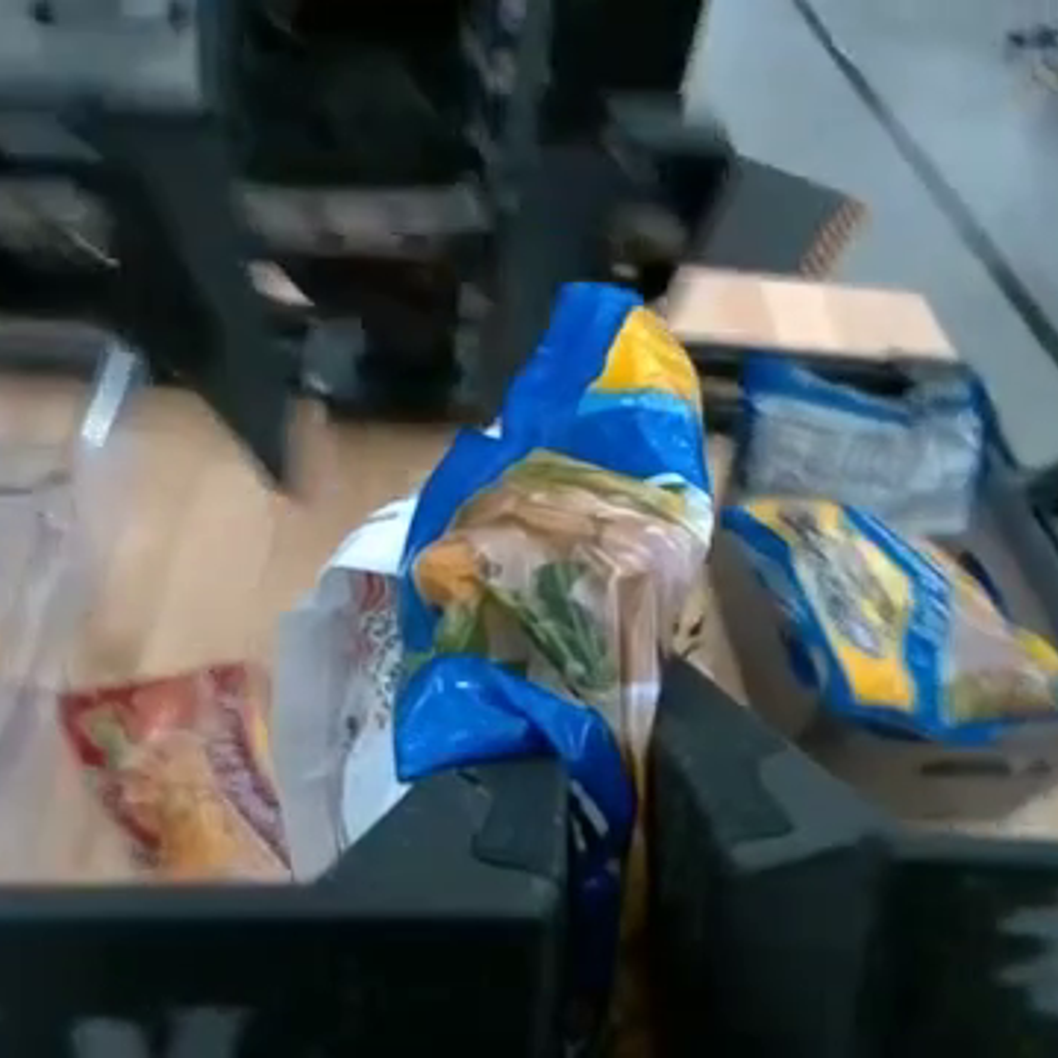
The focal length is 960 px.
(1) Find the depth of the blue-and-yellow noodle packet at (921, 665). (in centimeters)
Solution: I'd estimate 36.9 centimeters.
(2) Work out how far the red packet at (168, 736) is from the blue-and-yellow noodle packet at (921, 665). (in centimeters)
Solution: Estimated: 29.4 centimeters.
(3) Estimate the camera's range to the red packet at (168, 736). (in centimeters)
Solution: It's 37.1 centimeters away.
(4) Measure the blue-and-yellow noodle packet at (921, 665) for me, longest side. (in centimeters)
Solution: around 14.3 centimeters
